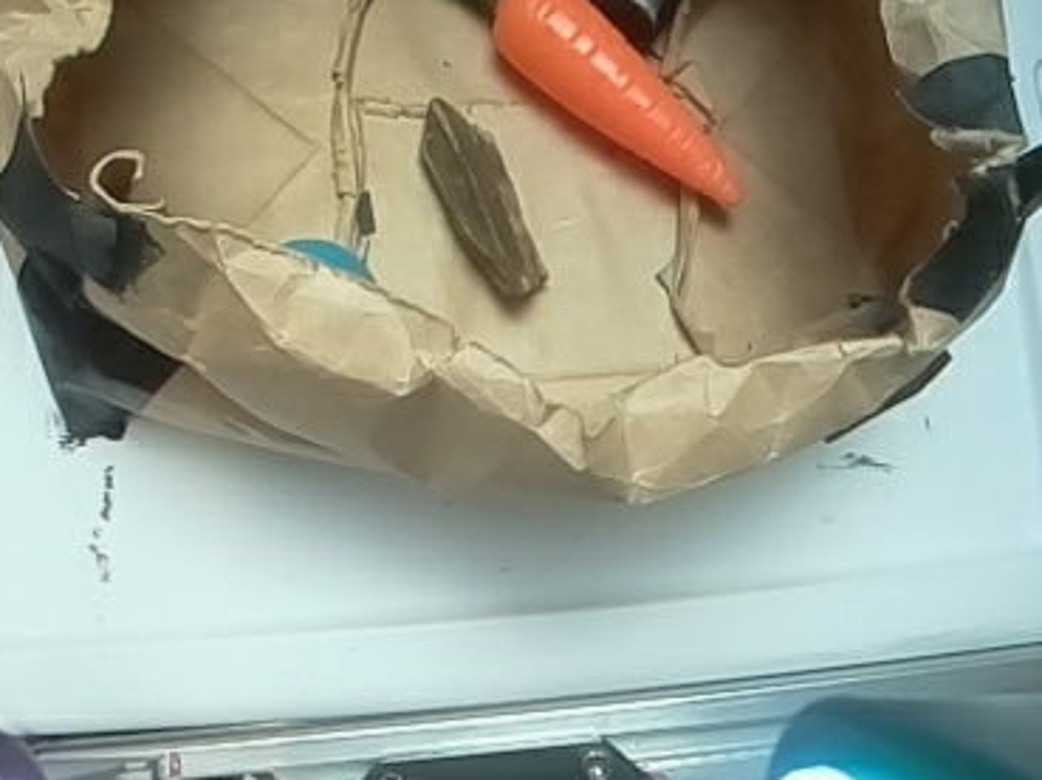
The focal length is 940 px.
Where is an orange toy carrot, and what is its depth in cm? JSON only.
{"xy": [619, 83], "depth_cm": 28.3}
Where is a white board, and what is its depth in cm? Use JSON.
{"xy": [461, 558], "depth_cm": 29.2}
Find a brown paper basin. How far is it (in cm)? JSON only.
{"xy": [379, 346], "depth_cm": 18.9}
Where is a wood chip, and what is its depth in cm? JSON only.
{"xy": [478, 196], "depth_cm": 29.0}
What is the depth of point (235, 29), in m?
0.308
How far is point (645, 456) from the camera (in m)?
0.195
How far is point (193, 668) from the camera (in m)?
0.294
